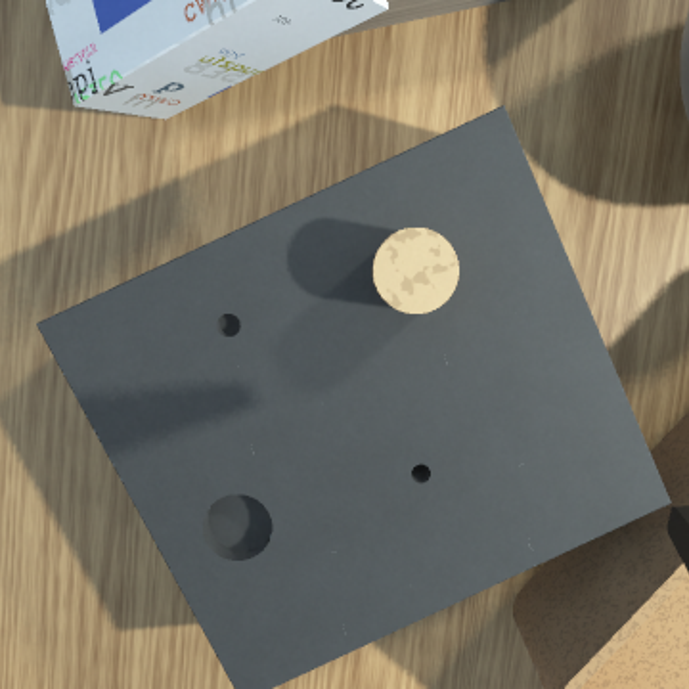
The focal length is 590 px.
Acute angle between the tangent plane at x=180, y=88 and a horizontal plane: 90 degrees
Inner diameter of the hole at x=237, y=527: 19 mm
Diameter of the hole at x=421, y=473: 5 mm
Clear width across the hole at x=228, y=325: 6 mm
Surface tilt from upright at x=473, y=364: 90 degrees
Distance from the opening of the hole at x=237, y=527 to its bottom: 6 mm
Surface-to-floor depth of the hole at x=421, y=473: 10 mm
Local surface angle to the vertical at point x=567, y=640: 0 degrees
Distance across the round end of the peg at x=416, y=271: 20 mm
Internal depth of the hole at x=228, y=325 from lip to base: 4 mm
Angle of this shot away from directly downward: 7 degrees
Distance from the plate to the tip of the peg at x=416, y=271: 18 mm
